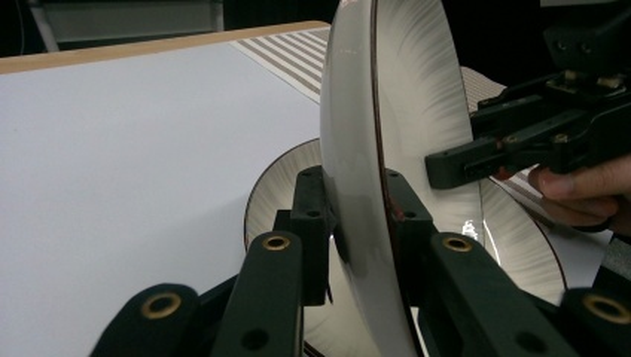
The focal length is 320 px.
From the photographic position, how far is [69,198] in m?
0.219

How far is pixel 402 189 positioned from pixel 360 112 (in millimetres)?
28

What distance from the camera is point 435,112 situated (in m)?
0.193

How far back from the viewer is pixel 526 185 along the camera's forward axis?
0.308 m

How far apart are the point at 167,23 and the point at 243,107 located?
156.7 centimetres

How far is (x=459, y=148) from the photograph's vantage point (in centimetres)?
19.6

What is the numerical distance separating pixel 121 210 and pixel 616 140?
1.005 ft

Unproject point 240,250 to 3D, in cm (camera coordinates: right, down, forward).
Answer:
(-4.8, 4.7, 20.8)

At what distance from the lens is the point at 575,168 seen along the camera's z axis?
7.10 inches

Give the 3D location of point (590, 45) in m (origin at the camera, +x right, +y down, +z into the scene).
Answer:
(0.153, -0.074, 0.177)

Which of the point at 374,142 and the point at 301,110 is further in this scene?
the point at 301,110

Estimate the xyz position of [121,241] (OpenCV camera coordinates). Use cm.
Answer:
(-12.1, 4.0, 20.1)

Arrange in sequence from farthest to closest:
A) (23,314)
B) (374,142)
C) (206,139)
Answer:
(206,139), (23,314), (374,142)

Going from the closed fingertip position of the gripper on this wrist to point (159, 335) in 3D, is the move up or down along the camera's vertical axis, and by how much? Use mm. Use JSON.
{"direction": "down", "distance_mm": 19}

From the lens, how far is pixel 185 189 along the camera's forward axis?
24.1cm

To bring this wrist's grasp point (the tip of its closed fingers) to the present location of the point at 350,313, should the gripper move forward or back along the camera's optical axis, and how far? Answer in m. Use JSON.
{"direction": "forward", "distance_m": 0.051}

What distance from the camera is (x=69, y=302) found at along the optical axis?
169mm

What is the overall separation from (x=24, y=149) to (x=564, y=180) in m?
0.382

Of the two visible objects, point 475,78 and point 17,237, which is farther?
point 475,78

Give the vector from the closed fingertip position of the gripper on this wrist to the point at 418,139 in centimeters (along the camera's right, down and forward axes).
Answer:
(5.3, -3.0, 8.3)

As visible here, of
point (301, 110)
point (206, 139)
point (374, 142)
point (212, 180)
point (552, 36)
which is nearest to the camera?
point (374, 142)

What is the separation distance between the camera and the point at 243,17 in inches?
72.50

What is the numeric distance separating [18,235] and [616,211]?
0.381 metres

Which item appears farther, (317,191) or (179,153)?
(179,153)

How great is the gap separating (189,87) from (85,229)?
0.672 feet

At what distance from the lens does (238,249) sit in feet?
0.687

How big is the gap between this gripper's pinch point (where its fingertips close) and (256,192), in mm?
94
